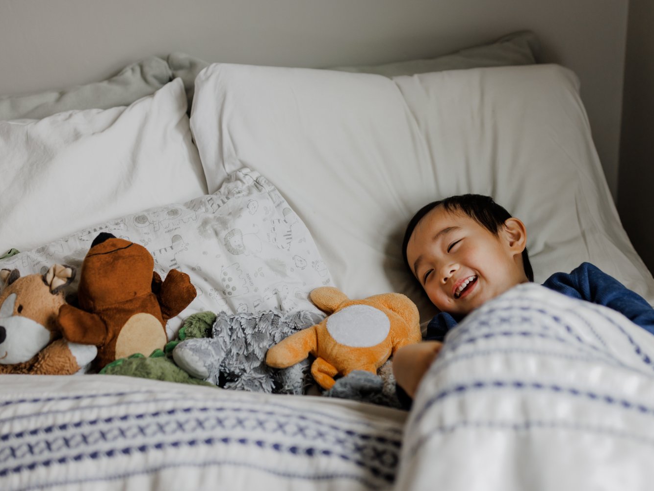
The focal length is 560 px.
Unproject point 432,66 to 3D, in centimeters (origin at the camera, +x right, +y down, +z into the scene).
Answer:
(28, -48, 151)

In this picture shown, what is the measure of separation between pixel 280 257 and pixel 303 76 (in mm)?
461

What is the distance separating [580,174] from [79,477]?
45.6 inches

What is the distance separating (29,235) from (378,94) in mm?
812

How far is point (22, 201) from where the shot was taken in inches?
43.2

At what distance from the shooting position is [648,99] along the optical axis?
59.6 inches

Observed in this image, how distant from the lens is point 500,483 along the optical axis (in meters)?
0.49

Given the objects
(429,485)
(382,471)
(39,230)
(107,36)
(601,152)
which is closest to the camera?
(429,485)

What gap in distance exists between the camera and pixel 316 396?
2.53 feet

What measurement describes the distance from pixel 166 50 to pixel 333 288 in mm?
813

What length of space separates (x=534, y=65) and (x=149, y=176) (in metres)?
0.97

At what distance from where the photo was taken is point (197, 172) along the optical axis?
1264 millimetres

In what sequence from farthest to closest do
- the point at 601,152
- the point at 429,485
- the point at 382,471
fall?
the point at 601,152 → the point at 382,471 → the point at 429,485

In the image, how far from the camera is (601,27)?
1.58 meters

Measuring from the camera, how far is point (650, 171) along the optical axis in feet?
5.03

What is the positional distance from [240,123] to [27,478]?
0.82 meters

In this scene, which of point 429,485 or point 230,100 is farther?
point 230,100

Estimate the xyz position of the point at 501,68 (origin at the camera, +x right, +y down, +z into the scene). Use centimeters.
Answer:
(43, -44, 139)

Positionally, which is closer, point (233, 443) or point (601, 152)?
point (233, 443)

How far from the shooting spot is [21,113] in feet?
4.28

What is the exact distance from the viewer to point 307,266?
113 cm

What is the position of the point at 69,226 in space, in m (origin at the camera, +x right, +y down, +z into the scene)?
(-0.51, -0.04, 1.11)

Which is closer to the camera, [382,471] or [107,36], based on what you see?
[382,471]
